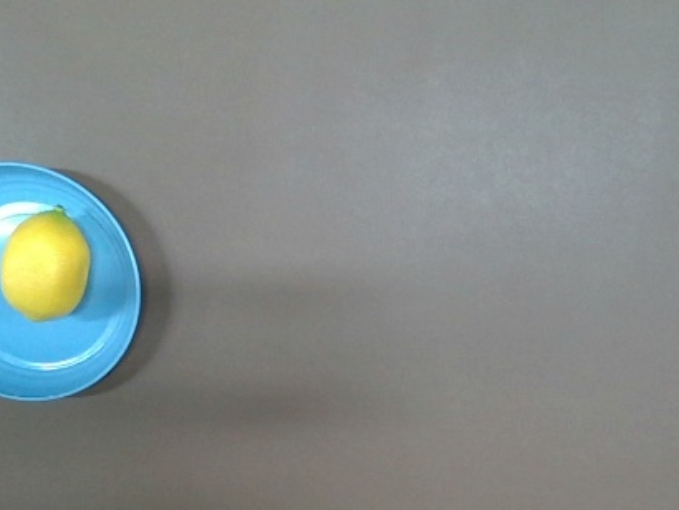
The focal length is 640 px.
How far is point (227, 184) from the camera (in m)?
0.536
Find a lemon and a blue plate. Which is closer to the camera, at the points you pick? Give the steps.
Lemon: at (45, 262), depth ≈ 48.5 cm
Blue plate: at (9, 356), depth ≈ 55.0 cm
Depths: 48.5 < 55.0
Answer: lemon
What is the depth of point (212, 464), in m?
0.583
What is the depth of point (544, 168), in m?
0.536
